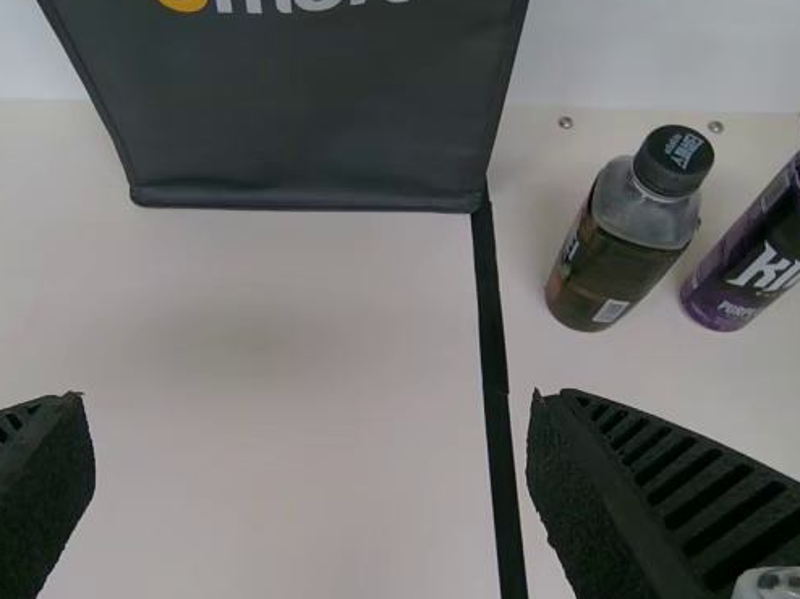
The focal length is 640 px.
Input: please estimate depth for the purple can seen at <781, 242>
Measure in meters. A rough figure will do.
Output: ~0.40 m.
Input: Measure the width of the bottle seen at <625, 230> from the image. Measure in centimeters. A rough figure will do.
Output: ~7 cm.
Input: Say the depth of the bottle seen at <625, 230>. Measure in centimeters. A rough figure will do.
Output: ~39 cm.
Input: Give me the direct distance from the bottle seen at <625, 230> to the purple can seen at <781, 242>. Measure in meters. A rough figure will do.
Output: ~0.11 m.
